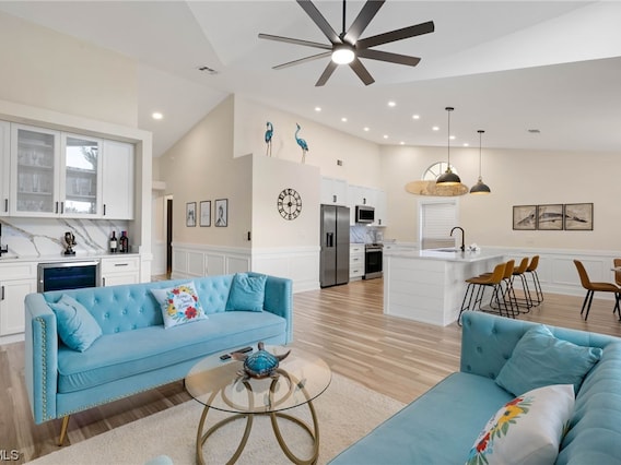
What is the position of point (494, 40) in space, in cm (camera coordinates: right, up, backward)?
(204, 213, -394)

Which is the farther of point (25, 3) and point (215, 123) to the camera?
point (215, 123)

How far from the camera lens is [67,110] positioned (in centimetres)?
428

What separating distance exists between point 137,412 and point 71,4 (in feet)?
14.2

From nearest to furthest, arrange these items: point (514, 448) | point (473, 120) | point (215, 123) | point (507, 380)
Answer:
point (514, 448)
point (507, 380)
point (473, 120)
point (215, 123)

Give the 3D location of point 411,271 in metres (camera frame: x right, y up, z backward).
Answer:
(1.45, -0.56, -5.07)

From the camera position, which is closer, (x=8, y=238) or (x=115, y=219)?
(x=8, y=238)

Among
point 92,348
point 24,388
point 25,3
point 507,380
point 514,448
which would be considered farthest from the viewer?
point 25,3

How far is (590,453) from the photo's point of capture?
863 millimetres

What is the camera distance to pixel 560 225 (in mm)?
7228

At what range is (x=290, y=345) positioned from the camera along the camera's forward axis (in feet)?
12.5

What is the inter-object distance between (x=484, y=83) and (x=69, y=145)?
17.1ft

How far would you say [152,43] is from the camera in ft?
15.1

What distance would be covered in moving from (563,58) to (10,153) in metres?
5.96

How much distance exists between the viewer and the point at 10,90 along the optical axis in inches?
153

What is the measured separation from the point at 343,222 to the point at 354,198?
0.93 meters

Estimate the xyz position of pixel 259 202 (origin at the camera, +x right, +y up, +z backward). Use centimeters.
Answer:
(-93, 55, -629)

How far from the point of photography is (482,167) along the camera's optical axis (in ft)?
26.7

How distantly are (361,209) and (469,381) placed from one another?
6.94m

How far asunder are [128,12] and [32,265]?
3.13 meters

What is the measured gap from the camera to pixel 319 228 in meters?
7.49

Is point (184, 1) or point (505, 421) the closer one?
point (505, 421)

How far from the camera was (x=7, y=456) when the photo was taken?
1914 mm
